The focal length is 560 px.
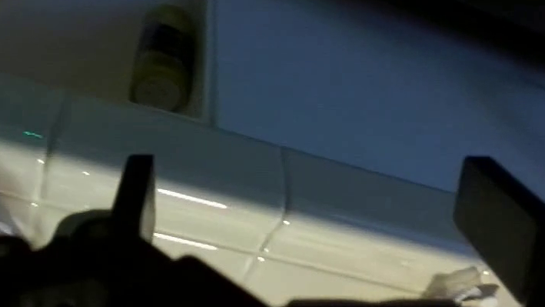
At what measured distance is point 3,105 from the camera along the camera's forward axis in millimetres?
327

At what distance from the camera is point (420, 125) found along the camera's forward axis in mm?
521

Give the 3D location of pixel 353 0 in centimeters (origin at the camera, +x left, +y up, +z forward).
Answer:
(-9.8, 18.7, 69.7)

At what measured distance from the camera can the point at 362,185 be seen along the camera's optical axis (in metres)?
0.414

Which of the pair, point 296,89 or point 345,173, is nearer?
point 345,173

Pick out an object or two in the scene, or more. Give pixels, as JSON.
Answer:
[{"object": "dark band", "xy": [167, 58]}]

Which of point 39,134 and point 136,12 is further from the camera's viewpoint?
point 136,12

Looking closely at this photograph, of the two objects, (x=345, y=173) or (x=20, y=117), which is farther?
(x=345, y=173)

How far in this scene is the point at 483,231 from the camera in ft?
0.515

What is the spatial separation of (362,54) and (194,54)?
0.173 m

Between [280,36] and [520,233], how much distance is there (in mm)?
429

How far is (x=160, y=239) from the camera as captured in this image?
37.7cm

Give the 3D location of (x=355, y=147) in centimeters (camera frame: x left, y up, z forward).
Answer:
(-6.3, 0.5, 44.9)

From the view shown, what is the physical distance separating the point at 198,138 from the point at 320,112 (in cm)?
12.9

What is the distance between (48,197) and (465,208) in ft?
0.851

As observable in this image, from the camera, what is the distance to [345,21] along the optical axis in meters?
0.643

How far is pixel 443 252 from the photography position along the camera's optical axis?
0.405 m

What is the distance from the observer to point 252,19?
0.546 meters
